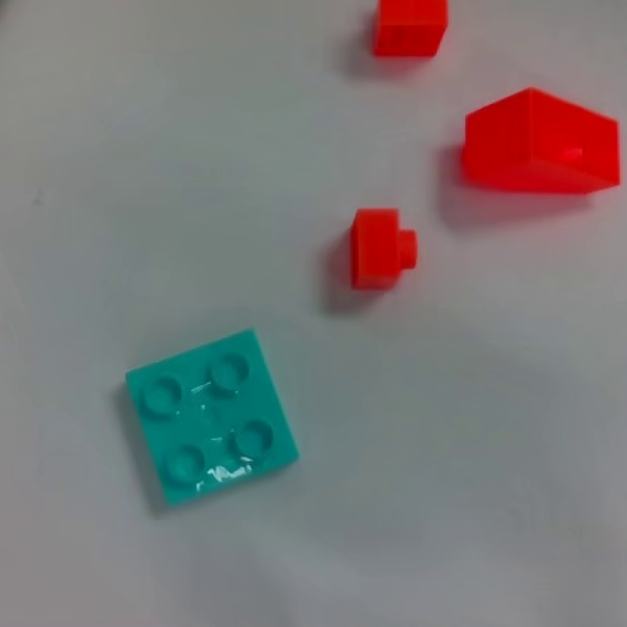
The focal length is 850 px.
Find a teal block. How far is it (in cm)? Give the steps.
Position in the image: (212, 433)
Edges: (188, 351), (234, 484)
Size in pixels = √((234 − 188)² + (484 − 351)²) = 141 px
Physical size ≈ 3.2 cm
Depth = focal length × physical size ÷ size in pixels = 850 × 3.2 ÷ 141 = 19.3 cm
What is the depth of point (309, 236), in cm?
20.5
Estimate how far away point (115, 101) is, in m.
0.21
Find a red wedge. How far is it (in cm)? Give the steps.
Position in the image: (541, 141)
Edges: (464, 138), (619, 143)
Size in pixels = √((619 − 464)² + (143 − 138)²) = 155 px
Physical size ≈ 3.5 cm
Depth = focal length × physical size ÷ size in pixels = 850 × 3.5 ÷ 155 = 19.2 cm
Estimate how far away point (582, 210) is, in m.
0.20
